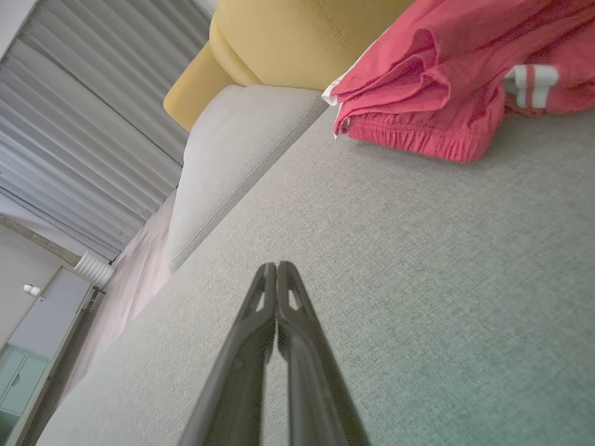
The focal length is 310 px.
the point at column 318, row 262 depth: 0.230 m
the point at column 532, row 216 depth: 0.157 m
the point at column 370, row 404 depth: 0.150 m
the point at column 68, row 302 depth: 2.536 m
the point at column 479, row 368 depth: 0.133 m
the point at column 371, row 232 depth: 0.216 m
